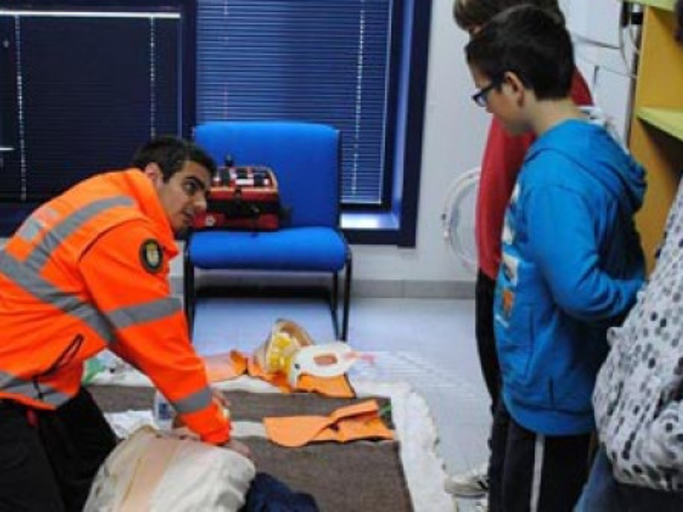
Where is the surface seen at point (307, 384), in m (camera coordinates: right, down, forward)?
(-0.11, 0.41, 3.50)

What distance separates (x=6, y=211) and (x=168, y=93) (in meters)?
0.86

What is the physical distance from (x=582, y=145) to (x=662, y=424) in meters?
0.59

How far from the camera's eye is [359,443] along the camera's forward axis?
3146 millimetres

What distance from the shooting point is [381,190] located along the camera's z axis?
469cm

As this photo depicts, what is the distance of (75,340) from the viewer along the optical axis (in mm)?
2067

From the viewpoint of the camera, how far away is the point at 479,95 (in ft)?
6.48

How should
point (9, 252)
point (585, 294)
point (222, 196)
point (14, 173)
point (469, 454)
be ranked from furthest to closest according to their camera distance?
point (14, 173)
point (222, 196)
point (469, 454)
point (9, 252)
point (585, 294)

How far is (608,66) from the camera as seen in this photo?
138 inches

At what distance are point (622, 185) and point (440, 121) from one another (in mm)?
2474

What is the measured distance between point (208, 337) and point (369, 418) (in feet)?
3.07

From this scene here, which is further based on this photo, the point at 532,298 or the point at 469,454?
the point at 469,454

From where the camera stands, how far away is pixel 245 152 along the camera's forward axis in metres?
4.10

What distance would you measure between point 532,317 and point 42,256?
91 centimetres

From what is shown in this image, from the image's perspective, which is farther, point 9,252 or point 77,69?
point 77,69

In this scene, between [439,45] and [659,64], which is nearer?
[659,64]

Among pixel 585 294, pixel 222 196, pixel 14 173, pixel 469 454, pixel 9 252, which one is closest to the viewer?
pixel 585 294

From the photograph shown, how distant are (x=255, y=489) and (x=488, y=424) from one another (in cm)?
123

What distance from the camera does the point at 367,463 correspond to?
119 inches

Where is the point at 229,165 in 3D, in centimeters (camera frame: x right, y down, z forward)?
(-42, -34, 405)

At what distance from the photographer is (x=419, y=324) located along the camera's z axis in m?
4.25

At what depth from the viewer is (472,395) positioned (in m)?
3.57

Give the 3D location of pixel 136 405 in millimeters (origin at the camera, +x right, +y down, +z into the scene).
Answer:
(-627, 459, 3306)
